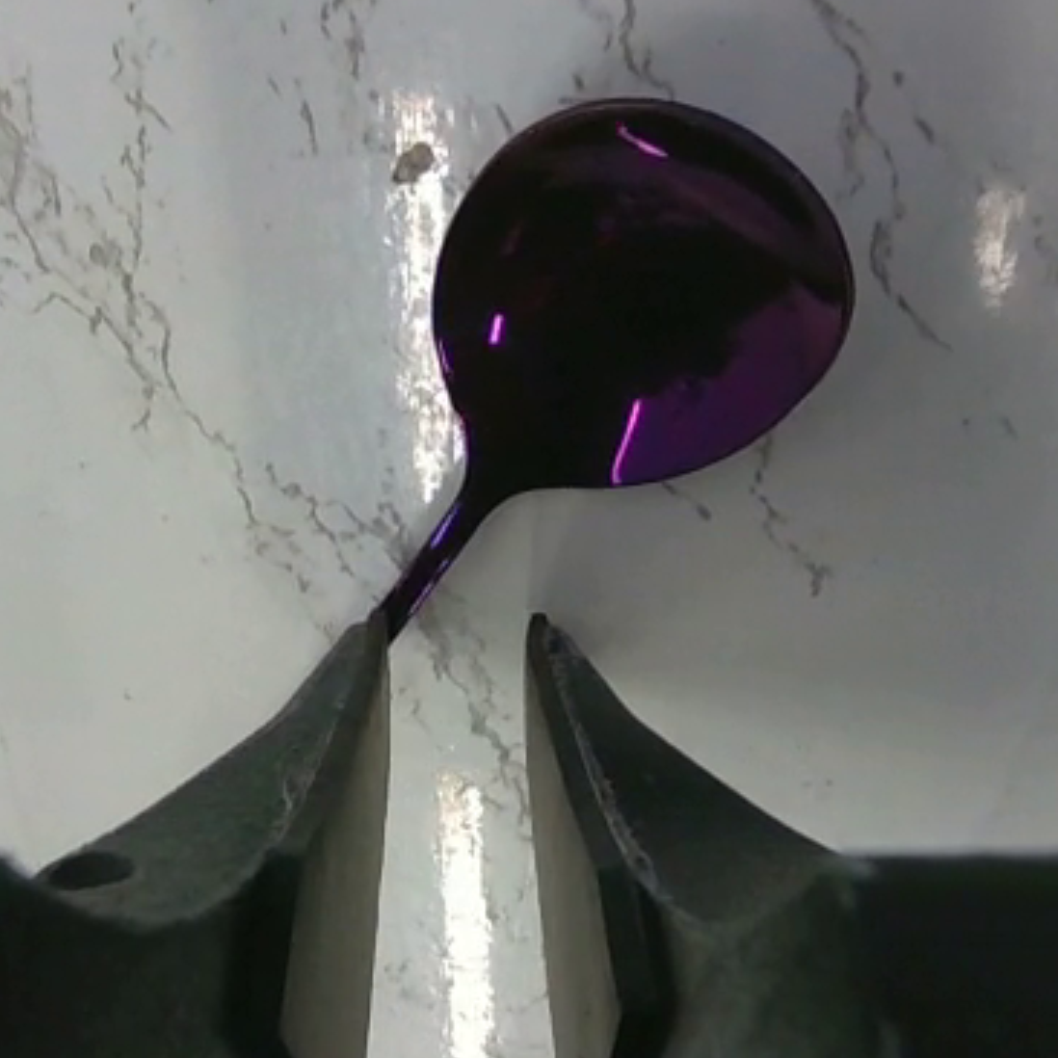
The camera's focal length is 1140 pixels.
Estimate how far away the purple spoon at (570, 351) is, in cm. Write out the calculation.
Actual size ~ 3.8 cm
Opposite edges: (477, 178), (641, 481)
Size in pixels = sqrt((641 - 477)**2 + (481 - 178)**2) = 345 px
Distance from the camera = focal length * actual size / size in pixels = 1140 * 3.8 / 345 = 12.6 cm
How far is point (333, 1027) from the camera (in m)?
0.096
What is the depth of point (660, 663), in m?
0.148
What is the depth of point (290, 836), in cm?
8.2
